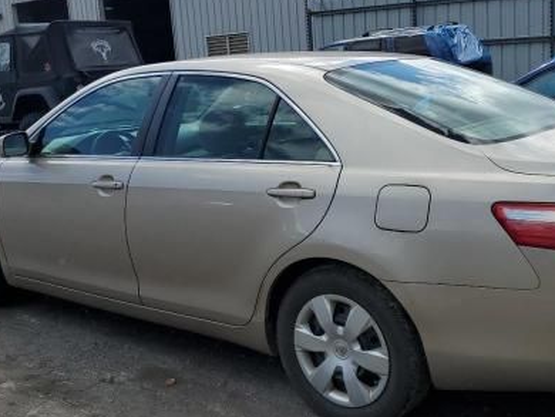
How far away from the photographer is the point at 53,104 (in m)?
11.0

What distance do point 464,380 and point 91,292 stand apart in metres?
2.23

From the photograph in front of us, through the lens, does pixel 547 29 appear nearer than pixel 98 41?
No

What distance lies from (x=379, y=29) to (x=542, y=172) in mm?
15115

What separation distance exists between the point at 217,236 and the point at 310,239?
0.57 metres

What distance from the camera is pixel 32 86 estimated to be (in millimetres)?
11485

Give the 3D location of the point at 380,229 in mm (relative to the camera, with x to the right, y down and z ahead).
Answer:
(399, 83, 3006)

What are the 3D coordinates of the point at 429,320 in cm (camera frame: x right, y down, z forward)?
(57, 43, 294)

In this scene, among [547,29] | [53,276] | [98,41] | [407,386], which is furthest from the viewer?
[547,29]

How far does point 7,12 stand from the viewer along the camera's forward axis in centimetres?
2754

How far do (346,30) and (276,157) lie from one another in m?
14.9

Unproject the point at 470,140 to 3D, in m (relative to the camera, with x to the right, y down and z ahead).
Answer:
(0.76, -0.27, 3.08)

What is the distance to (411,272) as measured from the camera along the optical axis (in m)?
2.92

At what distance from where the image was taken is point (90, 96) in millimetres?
4502

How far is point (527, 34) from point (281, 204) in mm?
13698

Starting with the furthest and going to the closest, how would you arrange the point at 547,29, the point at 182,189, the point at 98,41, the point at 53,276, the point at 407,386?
the point at 547,29 > the point at 98,41 > the point at 53,276 > the point at 182,189 > the point at 407,386

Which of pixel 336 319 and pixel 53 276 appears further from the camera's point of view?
pixel 53 276

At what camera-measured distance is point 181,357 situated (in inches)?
167

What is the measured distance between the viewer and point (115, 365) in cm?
421

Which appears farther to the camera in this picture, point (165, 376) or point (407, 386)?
point (165, 376)

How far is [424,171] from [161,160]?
1485mm

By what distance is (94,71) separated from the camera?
1137cm

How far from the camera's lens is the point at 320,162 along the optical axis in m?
3.29
